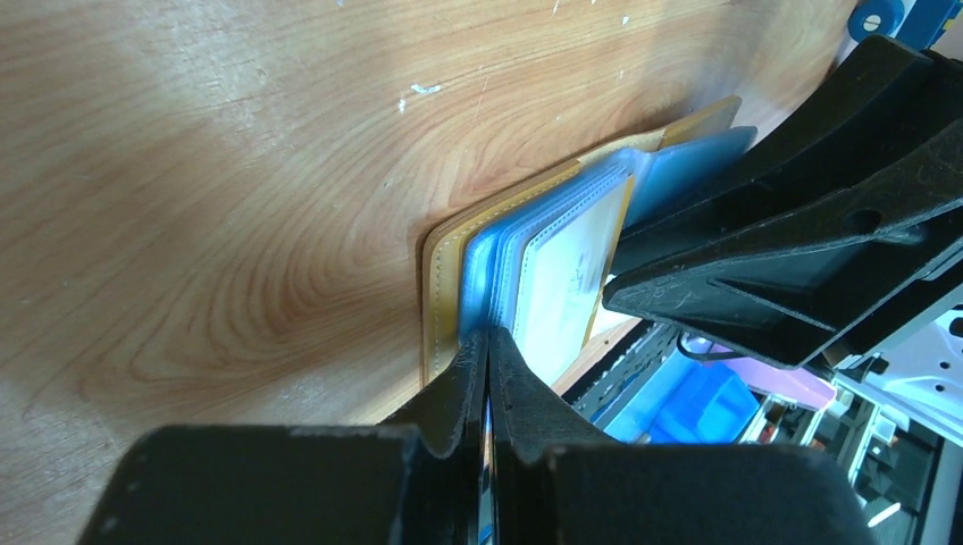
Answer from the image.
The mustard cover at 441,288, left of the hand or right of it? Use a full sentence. Compared with the jaws, the mustard cover at 441,288 is off to the left.
